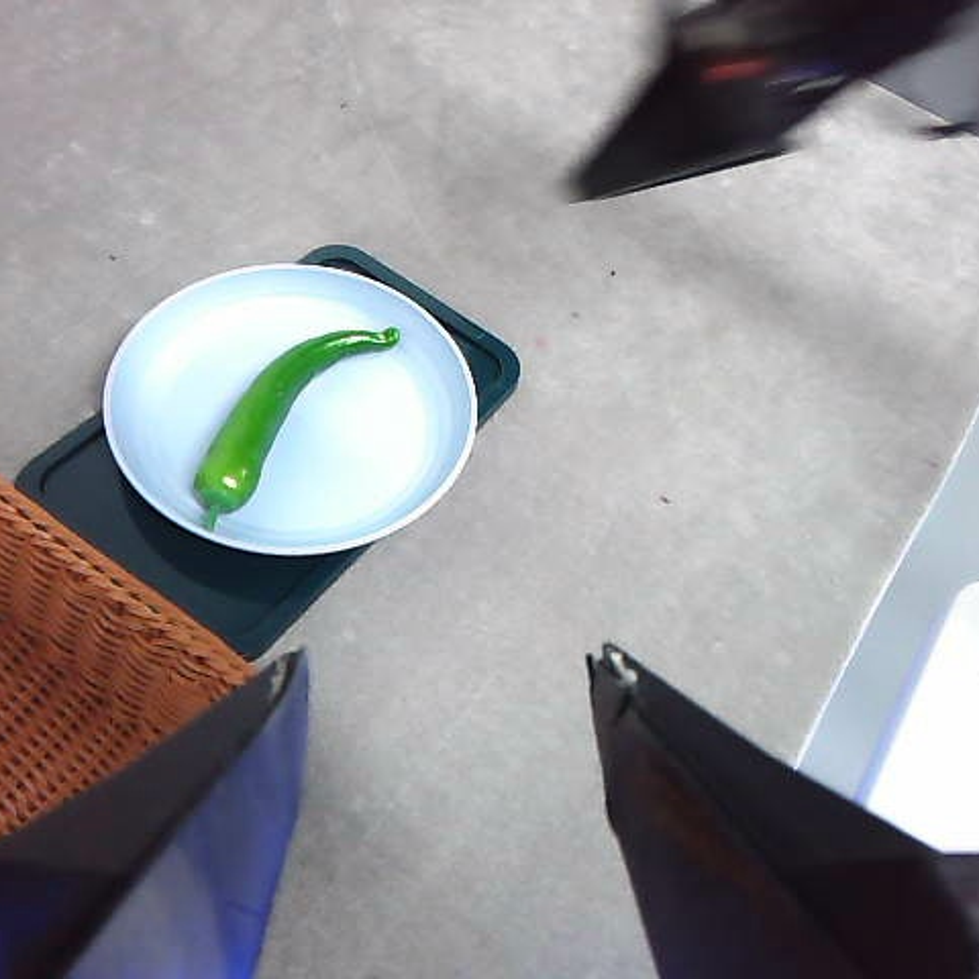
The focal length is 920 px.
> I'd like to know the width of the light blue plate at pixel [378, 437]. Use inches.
7.9 in.
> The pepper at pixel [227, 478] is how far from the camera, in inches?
18.9 in.
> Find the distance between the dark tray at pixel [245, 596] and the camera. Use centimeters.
46.8 cm.
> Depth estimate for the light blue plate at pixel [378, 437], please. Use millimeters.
533 mm.
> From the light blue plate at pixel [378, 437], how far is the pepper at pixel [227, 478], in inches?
3.7 in.
